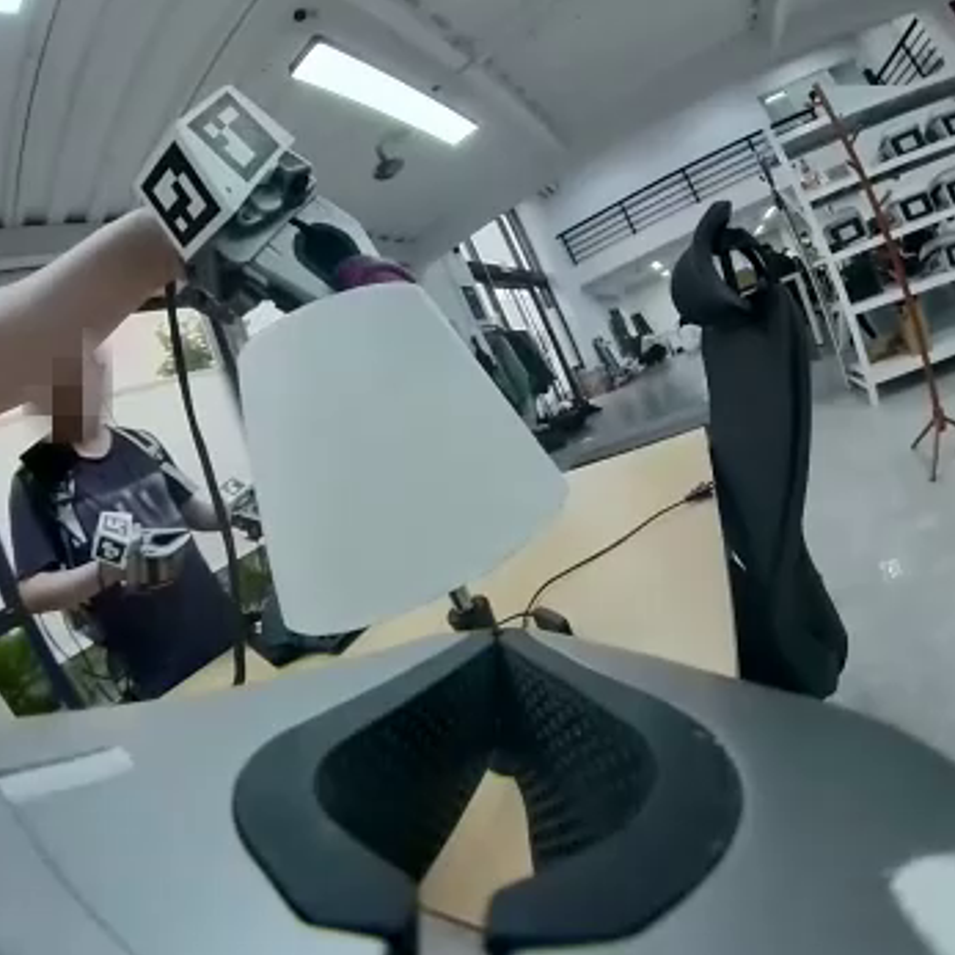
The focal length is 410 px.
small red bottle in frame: N
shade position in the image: (x=367, y=458)
